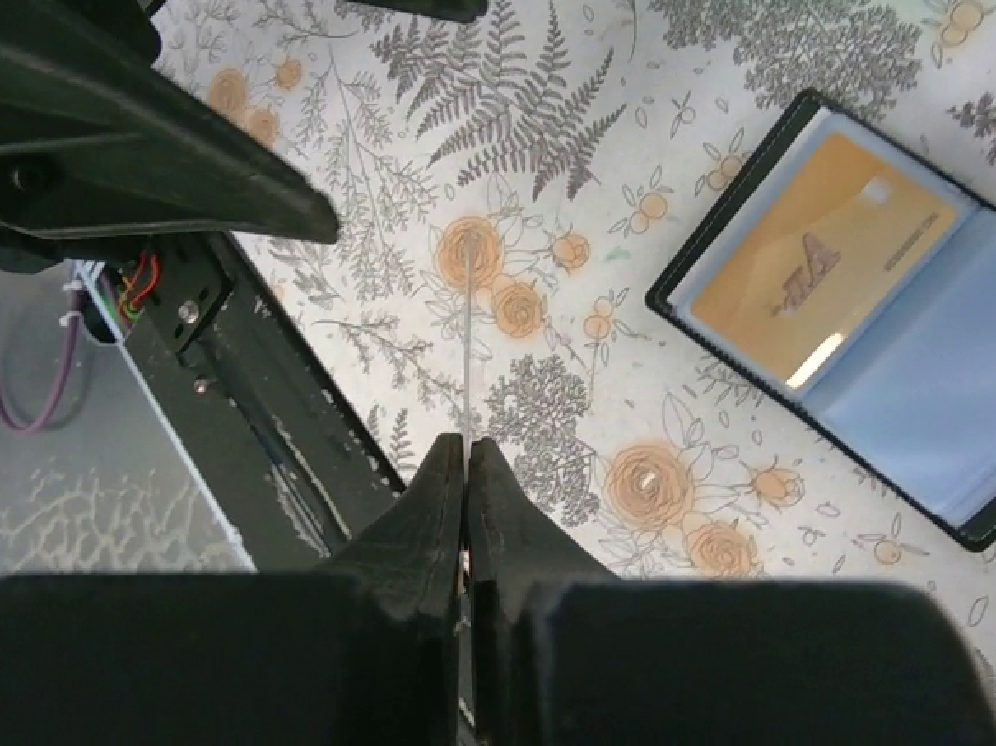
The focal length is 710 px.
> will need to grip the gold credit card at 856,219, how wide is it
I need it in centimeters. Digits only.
5.4
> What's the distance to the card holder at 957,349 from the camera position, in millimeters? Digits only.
256
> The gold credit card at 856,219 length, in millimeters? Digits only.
86
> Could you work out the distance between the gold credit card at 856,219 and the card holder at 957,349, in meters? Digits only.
0.059
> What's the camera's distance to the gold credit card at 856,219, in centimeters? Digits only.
26.5
